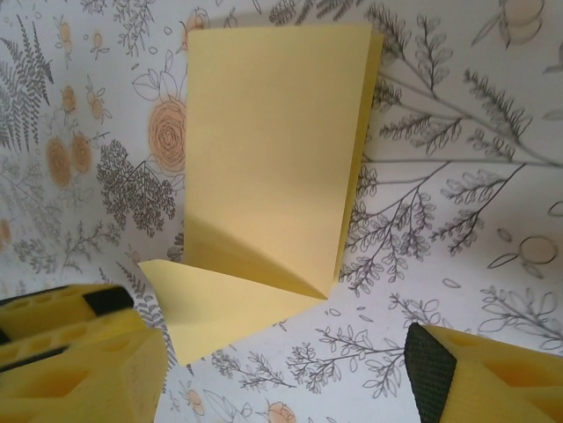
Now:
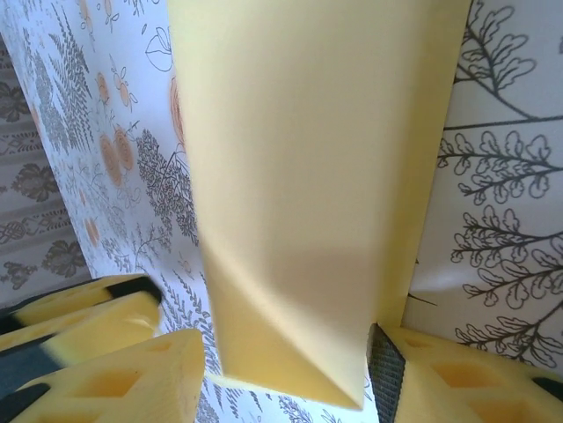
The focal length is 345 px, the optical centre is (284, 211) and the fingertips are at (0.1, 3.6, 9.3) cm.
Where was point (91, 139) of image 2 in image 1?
[35, 141]
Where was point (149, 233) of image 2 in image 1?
[94, 230]
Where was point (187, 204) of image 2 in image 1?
[149, 202]
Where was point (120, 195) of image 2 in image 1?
[62, 195]
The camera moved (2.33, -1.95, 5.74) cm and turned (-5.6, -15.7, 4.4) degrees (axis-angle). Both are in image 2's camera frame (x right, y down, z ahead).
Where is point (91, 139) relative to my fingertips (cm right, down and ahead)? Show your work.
Match in image 1: (35, 141)
Lens distortion: small
Without the rotation = (35, 141) rotated by (5.6, 15.7, -4.4) degrees = (149, 131)
Disparity in x = 149 - 91 = 58 px
Pixels from centre = 149 - 284 = -135 px
Depth = (focal length · move right - pixels from centre · move ahead) / disparity = (345 · 2.33 - (-135) · 5.74) / 58 = (803.85 - (-774.9)) / 58 = 1578.75 / 58 = 27.2 cm
Right of the camera = (x - centre x) · depth / focal length = (91 - 284) · 27.2 / 345 = -15.2 cm
Down from the camera = (y - centre y) · depth / focal length = (139 - 211) · 27.2 / 345 = -5.7 cm
Offset = (right, down, depth) - fingertips = (-15.2, -5.7, 27.2) - (0.1, 3.6, 9.3) = (-15.3, -9.3, 17.9) cm
Would the fingertips close on that exact spot? no
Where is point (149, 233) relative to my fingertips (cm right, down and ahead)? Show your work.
Match in image 1: (94, 230)
Lens distortion: small
Without the rotation = (94, 230) rotated by (5.6, 15.7, -4.4) degrees = (204, 206)
Disparity in x = 204 - 149 = 55 px
Pixels from centre = 204 - 284 = -80 px
Depth = (focal length · move right - pixels from centre · move ahead) / disparity = (345 · 2.33 - (-80) · 5.74) / 55 = (803.85 - (-459.2)) / 55 = 1263.05 / 55 = 23.0 cm
Right of the camera = (x - centre x) · depth / focal length = (149 - 284) · 23.0 / 345 = -9.0 cm
Down from the camera = (y - centre y) · depth / focal length = (233 - 211) · 23.0 / 345 = 1.5 cm
Offset = (right, down, depth) - fingertips = (-9.0, 1.5, 23.0) - (0.1, 3.6, 9.3) = (-9.1, -2.1, 13.7) cm
Would the fingertips close on that exact spot? no
